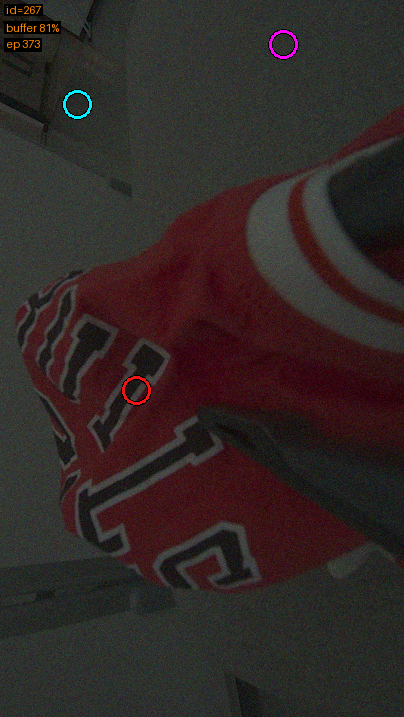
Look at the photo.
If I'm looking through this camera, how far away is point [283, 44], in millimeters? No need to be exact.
276
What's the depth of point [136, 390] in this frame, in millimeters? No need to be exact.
117
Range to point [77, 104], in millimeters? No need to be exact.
2682
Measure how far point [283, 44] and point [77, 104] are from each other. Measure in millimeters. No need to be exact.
3136
